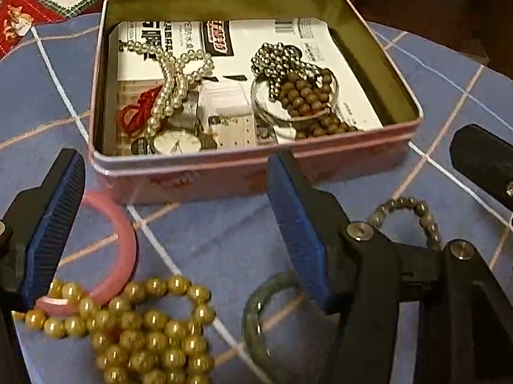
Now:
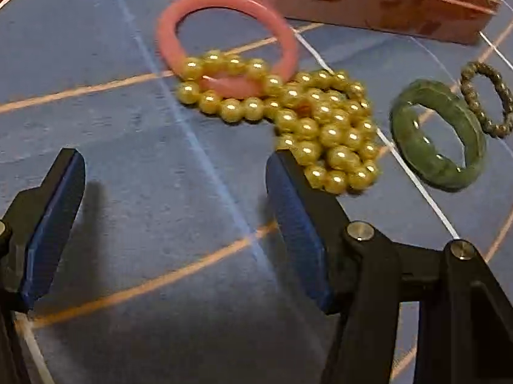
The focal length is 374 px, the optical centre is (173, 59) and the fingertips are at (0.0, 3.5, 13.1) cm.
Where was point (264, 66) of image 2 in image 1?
[78, 289]
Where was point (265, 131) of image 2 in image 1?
[91, 345]
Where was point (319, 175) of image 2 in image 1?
out of view
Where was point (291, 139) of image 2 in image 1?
[103, 363]
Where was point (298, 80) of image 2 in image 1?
[125, 294]
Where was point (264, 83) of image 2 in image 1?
[80, 307]
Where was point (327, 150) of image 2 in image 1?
[141, 372]
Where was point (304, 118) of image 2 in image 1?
[114, 344]
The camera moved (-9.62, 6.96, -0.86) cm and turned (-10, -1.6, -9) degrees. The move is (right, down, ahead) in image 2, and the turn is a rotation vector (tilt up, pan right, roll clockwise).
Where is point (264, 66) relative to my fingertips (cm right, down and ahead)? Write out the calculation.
Match in image 1: (78, 289)
Lens distortion: too large to triangulate
Depth by eye ≈ 17.1 cm
Right of the camera = (x − centre x) × depth ÷ focal length = (264 − 173) × 17.1 ÷ 374 = 4.2 cm
Down from the camera = (y − centre y) × depth ÷ focal length = (66 − 59) × 17.1 ÷ 374 = 0.3 cm
Offset = (right, down, depth) − fingertips = (4.2, 0.3, 17.1) − (0.0, 3.5, 13.1) = (4.2, -3.2, 4.0) cm
If I closed now, would that point be between the fingertips? no
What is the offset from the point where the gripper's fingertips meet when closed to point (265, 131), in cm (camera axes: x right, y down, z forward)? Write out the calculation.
Match in image 1: (91, 345)
Lens distortion: too large to triangulate
Depth by eye ≈ 16.7 cm
Right of the camera = (x − centre x) × depth ÷ focal length = (265 − 173) × 16.7 ÷ 374 = 4.1 cm
Down from the camera = (y − centre y) × depth ÷ focal length = (131 − 59) × 16.7 ÷ 374 = 3.2 cm
Offset = (right, down, depth) − fingertips = (4.1, 3.2, 16.7) − (0.0, 3.5, 13.1) = (4.1, -0.3, 3.6) cm
If I closed now, would that point be between the fingertips? no
